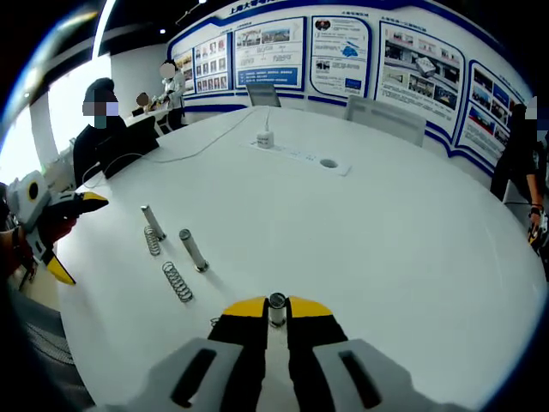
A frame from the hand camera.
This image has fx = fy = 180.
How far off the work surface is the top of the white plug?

4.3 cm

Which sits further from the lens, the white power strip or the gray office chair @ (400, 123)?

The gray office chair

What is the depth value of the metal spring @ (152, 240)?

20.5 cm

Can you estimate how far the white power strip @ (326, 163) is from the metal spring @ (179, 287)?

35.9 cm

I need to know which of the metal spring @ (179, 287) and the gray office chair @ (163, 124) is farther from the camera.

The gray office chair

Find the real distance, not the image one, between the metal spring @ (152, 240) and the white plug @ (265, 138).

33.0 cm

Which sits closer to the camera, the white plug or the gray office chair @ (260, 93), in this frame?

The white plug

